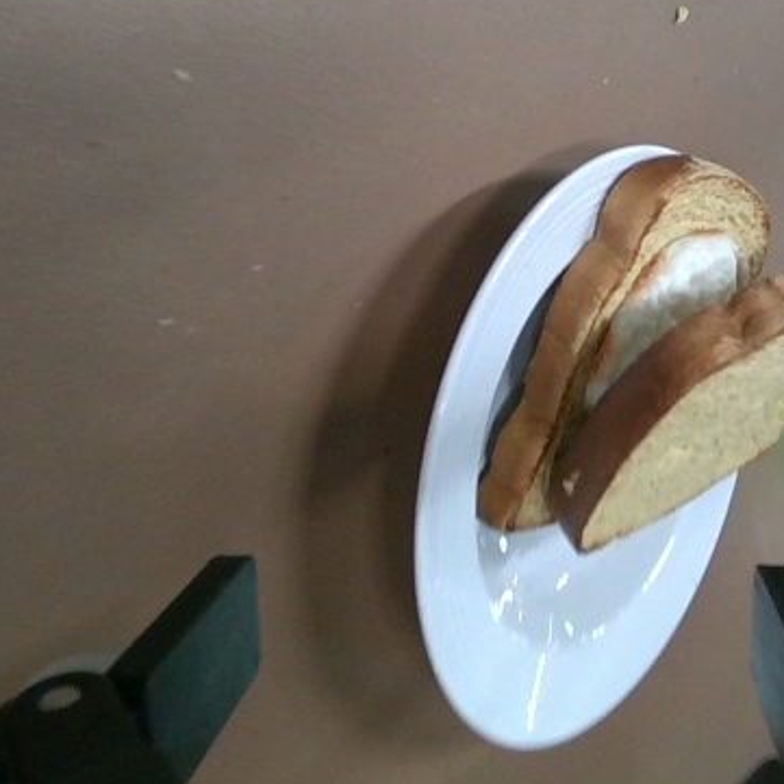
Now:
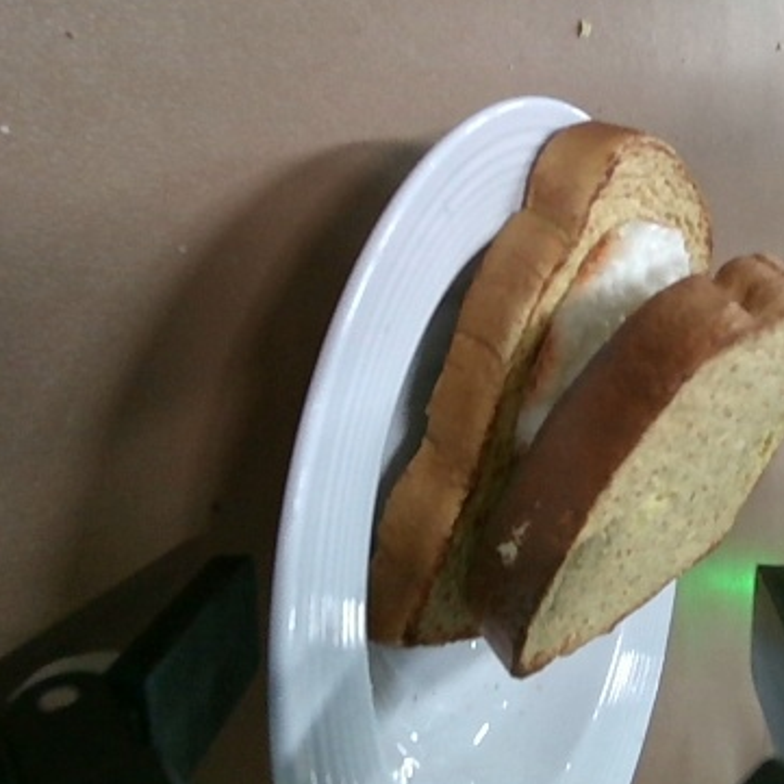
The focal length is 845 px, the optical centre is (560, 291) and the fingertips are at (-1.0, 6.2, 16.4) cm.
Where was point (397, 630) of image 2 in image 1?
[502, 522]
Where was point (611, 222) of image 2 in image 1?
[661, 244]
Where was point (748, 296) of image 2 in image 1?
[745, 324]
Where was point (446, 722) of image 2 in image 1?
[535, 575]
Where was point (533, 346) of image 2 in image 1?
[596, 341]
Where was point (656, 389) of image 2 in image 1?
[660, 403]
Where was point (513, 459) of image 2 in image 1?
[583, 413]
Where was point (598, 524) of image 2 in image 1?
[626, 475]
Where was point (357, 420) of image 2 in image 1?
[468, 410]
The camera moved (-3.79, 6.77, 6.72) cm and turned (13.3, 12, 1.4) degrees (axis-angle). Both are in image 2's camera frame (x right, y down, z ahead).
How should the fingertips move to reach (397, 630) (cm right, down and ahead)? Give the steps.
In image 1: (502, 522)
Lens distortion: small
Corrected for the turn = (502, 522) rotated by (-13.3, -12, -1.4) degrees = (312, 771)
Parallax in y = 771 - 630 = 141 px
Pixels from centre = 771 - 291 = 480 px
Depth = (focal length · move down - pixels from centre · move ahead) / parallax = (845 · 6.77 - 480 · 6.72) / 141 = (5720.65 - 3225.6) / 141 = 2495.05 / 141 = 17.7 cm
Right of the camera = (x - centre x) · depth / focal length = (397 - 560) · 17.7 / 845 = -3.4 cm
Down from the camera = (y - centre y) · depth / focal length = (630 - 291) · 17.7 / 845 = 7.1 cm
Offset = (right, down, depth) - fingertips = (-3.4, 7.1, 17.7) - (-1.0, 6.2, 16.4) = (-2.4, 0.9, 1.3) cm
Between the fingers? maybe
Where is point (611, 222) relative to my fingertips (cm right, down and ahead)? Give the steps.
In image 1: (661, 244)
Lens distortion: small
Corrected for the turn = (661, 244) rotated by (-13.3, -12, -1.4) degrees = (484, 442)
Parallax in y = 442 - 222 = 220 px
Pixels from centre = 442 - 291 = 151 px
Depth = (focal length · move down - pixels from centre · move ahead) / parallax = (845 · 6.77 - 151 · 6.72) / 220 = (5720.65 - 1014.72) / 220 = 4705.93 / 220 = 21.4 cm
Right of the camera = (x - centre x) · depth / focal length = (611 - 560) · 21.4 / 845 = 1.3 cm
Down from the camera = (y - centre y) · depth / focal length = (222 - 291) · 21.4 / 845 = -1.7 cm
Offset = (right, down, depth) - fingertips = (1.3, -1.7, 21.4) - (-1.0, 6.2, 16.4) = (2.3, -7.9, 5.0) cm
Between the fingers? no
